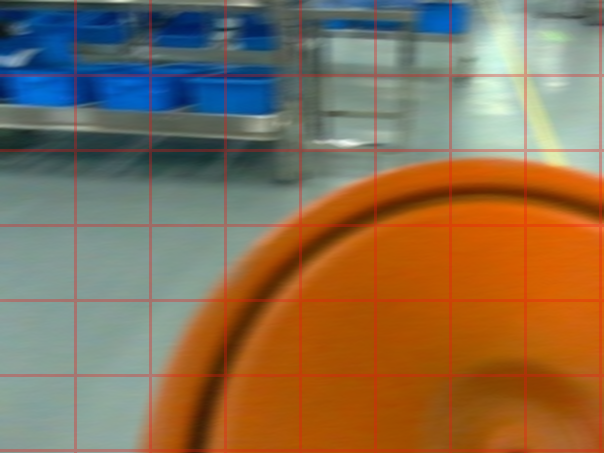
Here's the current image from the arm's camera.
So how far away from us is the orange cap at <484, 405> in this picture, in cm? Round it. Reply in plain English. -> The camera sees the orange cap at <484, 405> at a depth of 9 cm.
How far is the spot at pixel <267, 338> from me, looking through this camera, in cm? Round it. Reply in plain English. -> Looking through the camera, the spot at pixel <267, 338> is about 9 cm away.
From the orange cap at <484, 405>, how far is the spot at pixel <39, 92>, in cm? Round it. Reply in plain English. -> Straight-line distance, the orange cap at <484, 405> to the spot at pixel <39, 92>: 296 cm.
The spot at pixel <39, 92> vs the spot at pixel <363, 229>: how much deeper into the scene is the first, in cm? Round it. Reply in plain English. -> Subtracting the depth of the spot at pixel <363, 229> from that of the spot at pixel <39, 92> gives 262 cm.
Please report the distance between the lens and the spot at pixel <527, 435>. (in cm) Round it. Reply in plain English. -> The spot at pixel <527, 435> has a depth from the camera of 9 cm.
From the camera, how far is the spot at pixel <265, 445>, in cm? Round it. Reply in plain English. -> Seen from the camera, the spot at pixel <265, 445> lies at a depth of 9 cm.
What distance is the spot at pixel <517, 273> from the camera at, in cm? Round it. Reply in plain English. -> The distance from the camera to the spot at pixel <517, 273> is 10 cm.
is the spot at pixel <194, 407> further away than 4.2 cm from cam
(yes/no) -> Yes.
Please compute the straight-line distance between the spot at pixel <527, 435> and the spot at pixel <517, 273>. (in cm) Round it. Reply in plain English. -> Going straight from the spot at pixel <527, 435> to the spot at pixel <517, 273> covers 3 cm.
